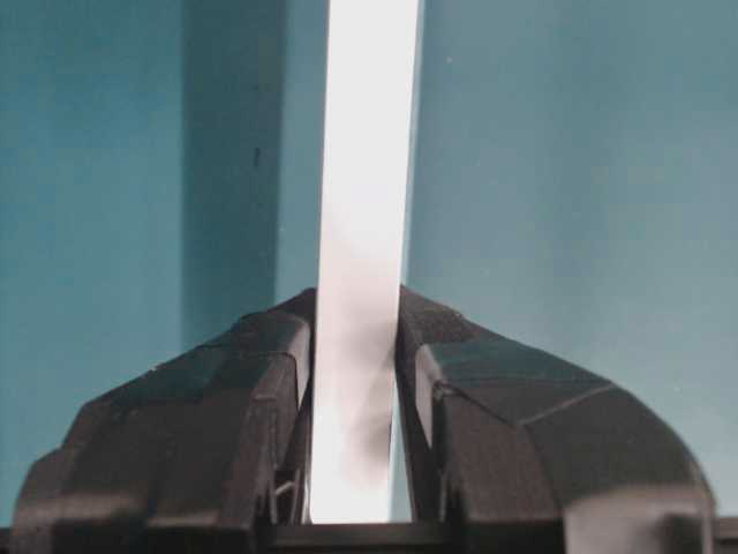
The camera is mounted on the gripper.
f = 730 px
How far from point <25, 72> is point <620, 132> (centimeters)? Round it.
Close to 19 cm.
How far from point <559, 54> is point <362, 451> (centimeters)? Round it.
Close to 16 cm.
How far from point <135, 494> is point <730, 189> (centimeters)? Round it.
Close to 24 cm.
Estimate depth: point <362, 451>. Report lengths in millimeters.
Point <362, 451> sits about 131 mm away.
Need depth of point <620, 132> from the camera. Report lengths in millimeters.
About 237 mm from the camera.
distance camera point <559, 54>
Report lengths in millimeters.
232 mm, roughly.
